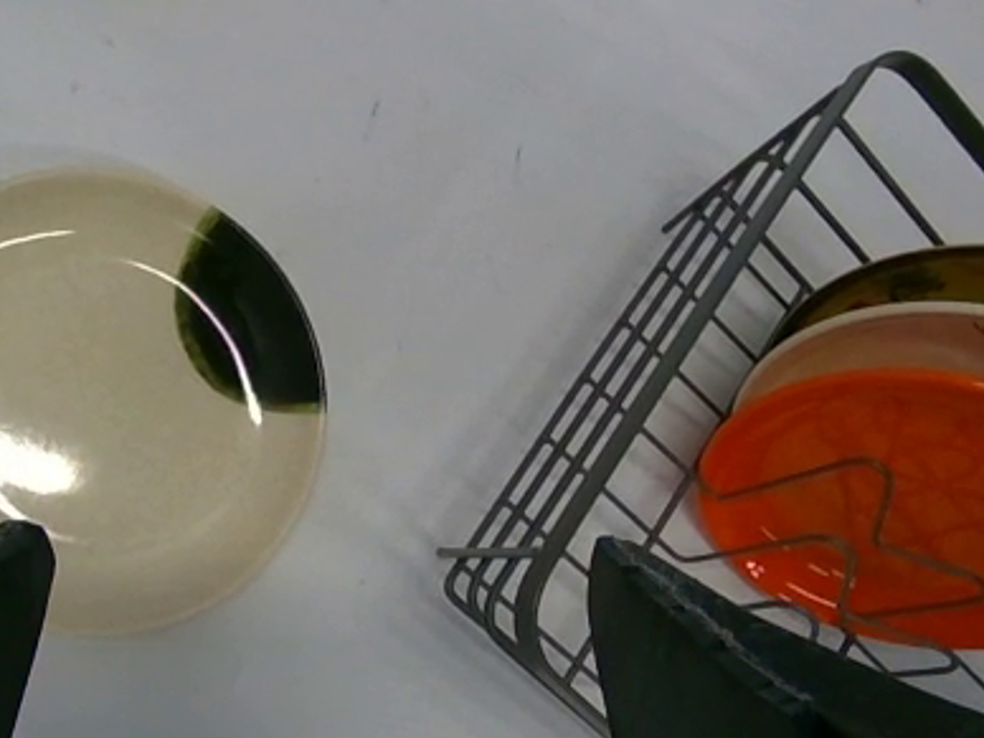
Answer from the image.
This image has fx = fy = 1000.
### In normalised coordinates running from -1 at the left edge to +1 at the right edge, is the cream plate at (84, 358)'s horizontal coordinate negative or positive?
negative

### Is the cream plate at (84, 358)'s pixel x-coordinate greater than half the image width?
no

